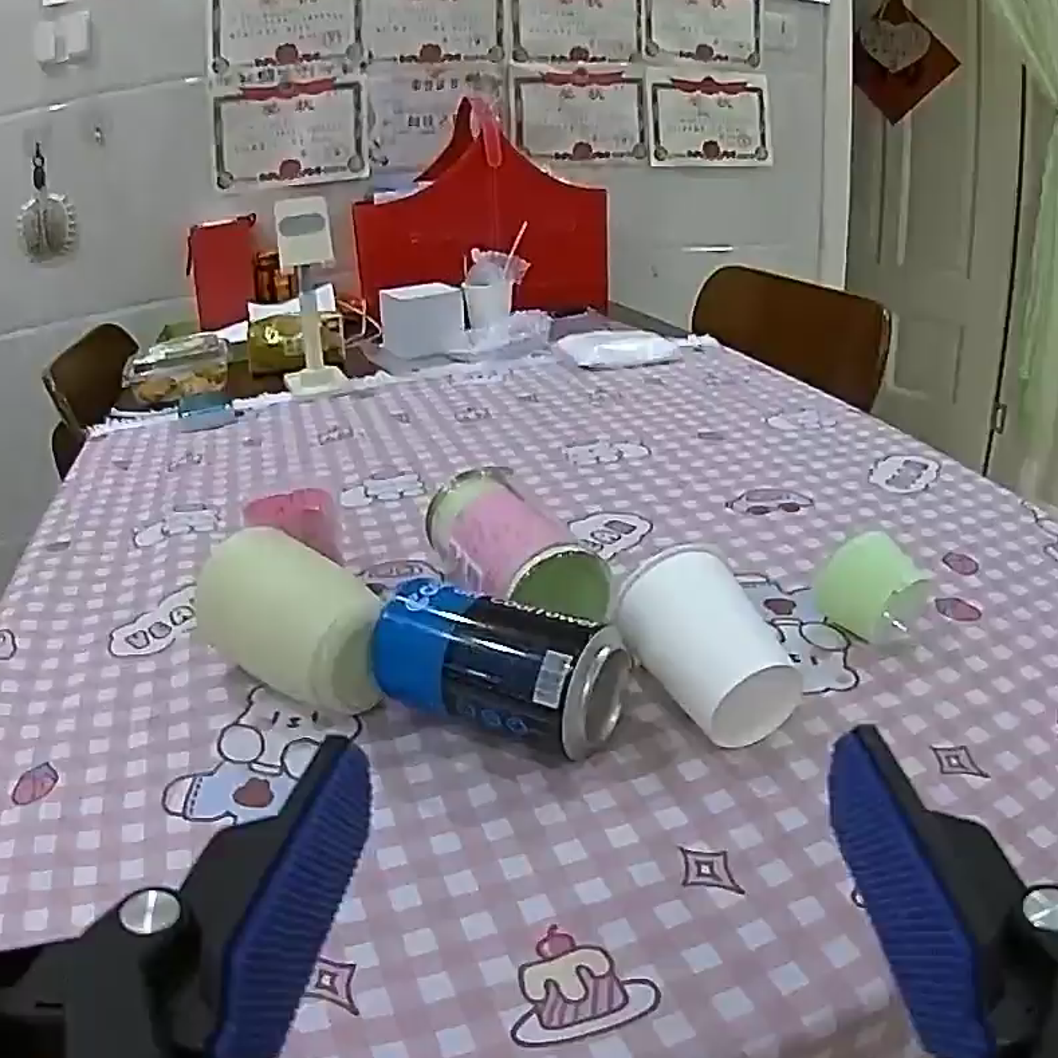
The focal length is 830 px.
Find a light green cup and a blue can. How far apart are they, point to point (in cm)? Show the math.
Light green cup: at (869, 586), depth ≈ 44.4 cm
Blue can: at (502, 668), depth ≈ 36.5 cm
Gap across the image ≈ 19.7 cm
Depth gap = 44.4 − 36.5 = 7.9 cm
Straight-line distance = √(gap across the image² + depth gap²) = √(19.7² + 7.9²) = 21.2 cm
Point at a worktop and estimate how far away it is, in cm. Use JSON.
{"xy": [589, 911], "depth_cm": 30.1}
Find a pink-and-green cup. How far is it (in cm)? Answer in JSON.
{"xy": [514, 547], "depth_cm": 44.7}
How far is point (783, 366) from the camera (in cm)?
115.5
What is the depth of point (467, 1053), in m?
0.24
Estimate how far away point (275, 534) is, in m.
0.44
